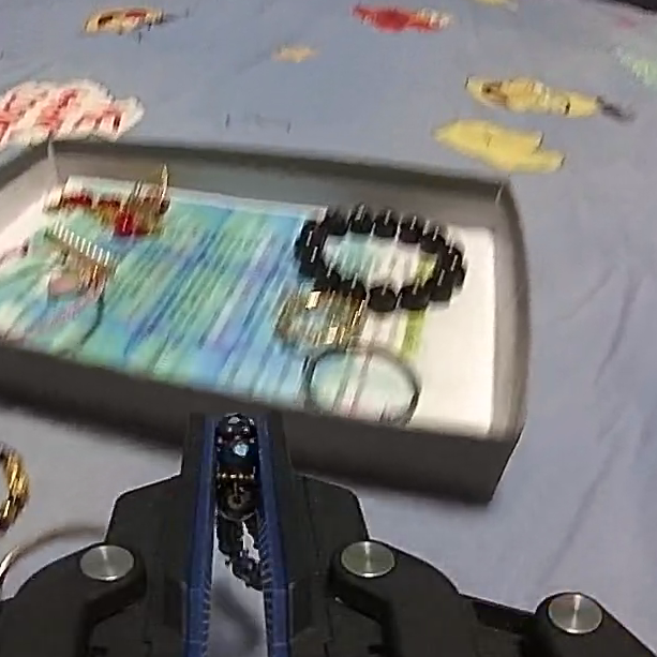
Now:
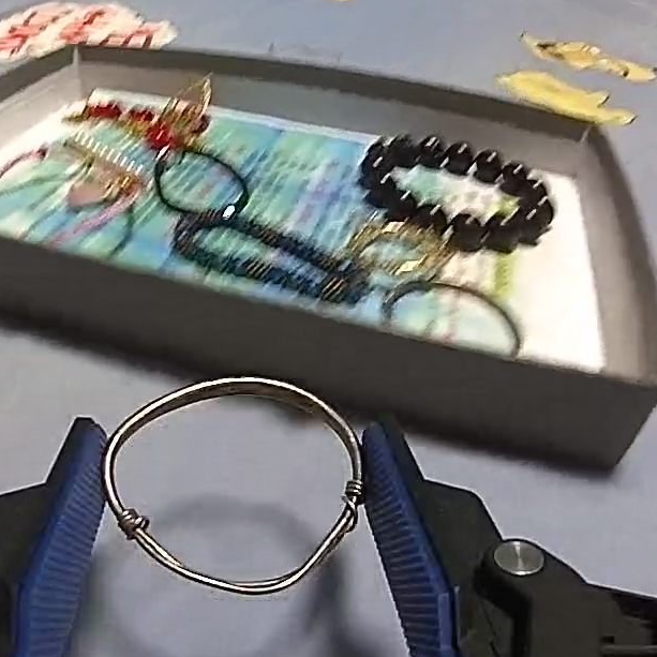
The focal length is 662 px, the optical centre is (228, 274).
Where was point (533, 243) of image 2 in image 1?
[444, 301]
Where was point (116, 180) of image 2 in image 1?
[88, 269]
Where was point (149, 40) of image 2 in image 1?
[117, 120]
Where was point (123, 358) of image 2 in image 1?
[94, 427]
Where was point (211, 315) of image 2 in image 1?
[155, 395]
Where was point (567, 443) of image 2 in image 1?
[443, 481]
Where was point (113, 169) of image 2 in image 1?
[85, 259]
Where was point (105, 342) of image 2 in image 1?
[80, 415]
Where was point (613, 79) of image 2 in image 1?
[552, 118]
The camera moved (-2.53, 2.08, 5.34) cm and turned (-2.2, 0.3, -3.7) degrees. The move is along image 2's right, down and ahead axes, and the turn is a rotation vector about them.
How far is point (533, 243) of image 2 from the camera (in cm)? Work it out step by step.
Match in image 1: (444, 301)
Lens distortion: too large to triangulate
Depth by eye ≈ 25.2 cm
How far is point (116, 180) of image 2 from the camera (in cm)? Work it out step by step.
Match in image 1: (88, 269)
Lens distortion: small
Without the rotation = (88, 269) rotated by (2.2, -0.3, 3.7) degrees = (86, 234)
Parallax in y = 234 - 180 = 54 px
Pixels from centre = 234 - 274 = -40 px
Depth = (focal length * move down - pixels from centre * move ahead) / parallax = (662 * 2.08 - (-40) * 5.34) / 54 = (1376.96 - (-213.6)) / 54 = 1590.56 / 54 = 29.5 cm
